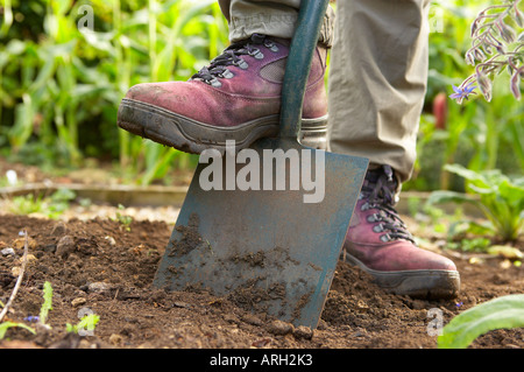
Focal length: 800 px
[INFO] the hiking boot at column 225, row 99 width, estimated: 126 millimetres
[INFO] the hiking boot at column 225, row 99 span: 286 millimetres
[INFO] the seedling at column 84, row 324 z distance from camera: 920 millimetres
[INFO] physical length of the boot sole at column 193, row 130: 271 millimetres
